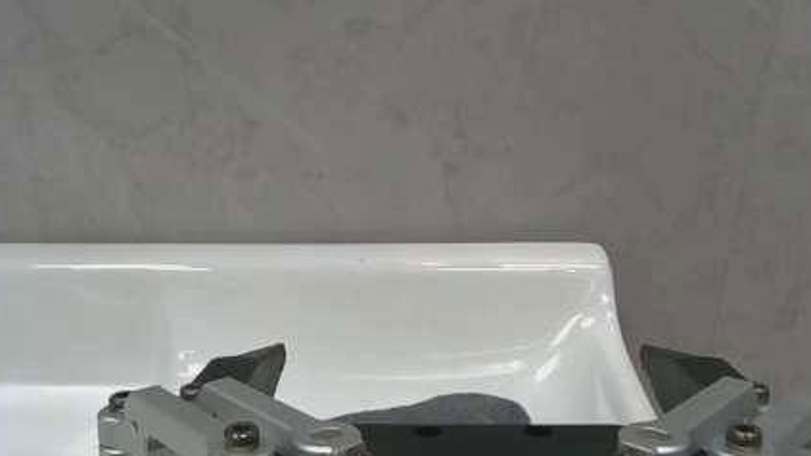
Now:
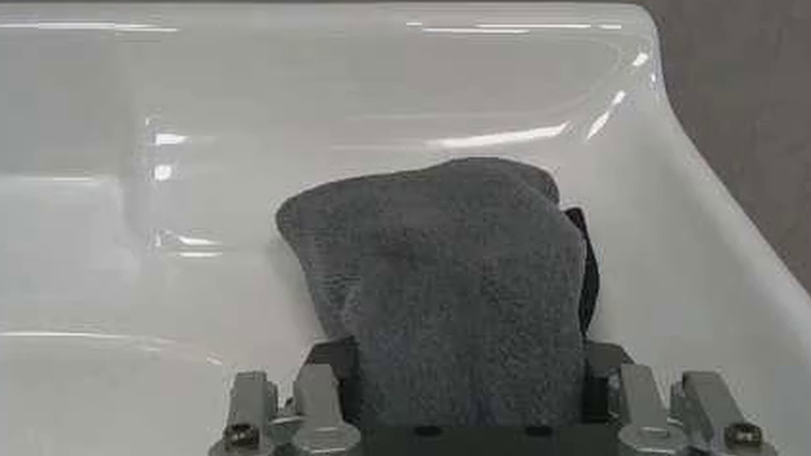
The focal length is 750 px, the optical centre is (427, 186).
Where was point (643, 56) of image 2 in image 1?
[599, 289]
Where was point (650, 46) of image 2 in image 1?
[605, 280]
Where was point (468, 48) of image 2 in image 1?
[453, 283]
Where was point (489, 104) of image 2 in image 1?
[470, 331]
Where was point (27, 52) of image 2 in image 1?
[89, 287]
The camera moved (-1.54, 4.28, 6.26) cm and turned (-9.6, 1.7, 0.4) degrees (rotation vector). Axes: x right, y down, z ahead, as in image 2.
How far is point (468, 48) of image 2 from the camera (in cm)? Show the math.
Same point in image 1: (453, 283)
Lens distortion: small
Corrected for the turn = (453, 283) rotated by (9.6, -1.7, -0.4) degrees = (431, 157)
Shift in y = 157 - 48 = 109 px
Pixels from centre = 157 - 186 = -29 px
Depth = (focal length * move down - pixels from centre * move ahead) / shift = (750 * 4.28 - (-29) * 6.26) / 109 = (3210 - (-181.54)) / 109 = 3391.54 / 109 = 31.1 cm
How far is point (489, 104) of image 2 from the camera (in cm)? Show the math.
Same point in image 1: (470, 331)
Lens distortion: small
Corrected for the turn = (470, 331) rotated by (9.6, -1.7, -0.4) degrees = (448, 203)
Shift in y = 203 - 104 = 99 px
Pixels from centre = 203 - 186 = 17 px
Depth = (focal length * move down - pixels from centre * move ahead) / shift = (750 * 4.28 - 17 * 6.26) / 99 = (3210 - 106.42) / 99 = 3103.58 / 99 = 31.3 cm
